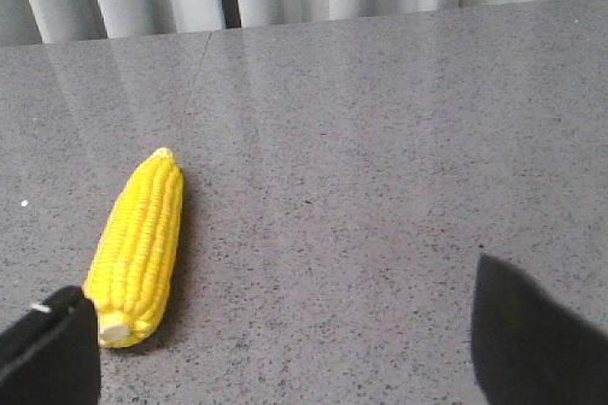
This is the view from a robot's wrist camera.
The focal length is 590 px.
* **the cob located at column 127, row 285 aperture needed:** 4.8 cm
